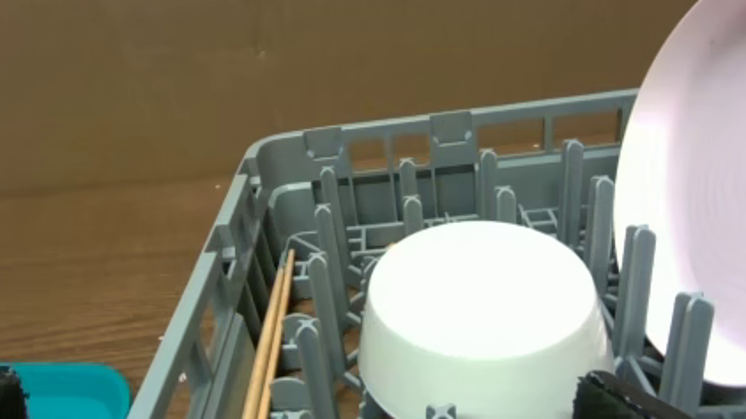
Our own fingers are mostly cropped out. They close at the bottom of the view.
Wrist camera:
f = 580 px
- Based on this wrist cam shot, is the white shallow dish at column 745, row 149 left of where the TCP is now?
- no
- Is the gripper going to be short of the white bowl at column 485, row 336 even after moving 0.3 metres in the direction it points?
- no
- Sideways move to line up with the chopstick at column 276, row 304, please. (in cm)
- The lateral move that lines the hand up with the chopstick at column 276, row 304 is 1.5 centimetres left.
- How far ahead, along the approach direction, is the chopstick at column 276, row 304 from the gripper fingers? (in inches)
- The gripper's remaining advance to be level with the chopstick at column 276, row 304 is 9.6 inches.
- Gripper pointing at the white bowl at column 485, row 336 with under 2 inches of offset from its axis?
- no
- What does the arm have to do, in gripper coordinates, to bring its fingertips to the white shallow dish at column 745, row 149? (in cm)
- The TCP reaches the white shallow dish at column 745, row 149 after a tool-frame translation of 20.5 centimetres right, 2.0 centimetres down and 17.6 centimetres forward.
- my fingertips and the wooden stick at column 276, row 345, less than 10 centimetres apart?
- no
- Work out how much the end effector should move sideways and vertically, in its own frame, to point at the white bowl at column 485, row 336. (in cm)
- In the gripper's own frame, pointing the fingers straight at the white bowl at column 485, row 336 calls for a shift of 7.4 centimetres right and 7.5 centimetres down.
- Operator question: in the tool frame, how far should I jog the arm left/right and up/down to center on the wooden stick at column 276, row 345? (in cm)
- The sideways and vertical offset from the gripper's axis to the wooden stick at column 276, row 345 is 1.4 centimetres left and 16.1 centimetres down.
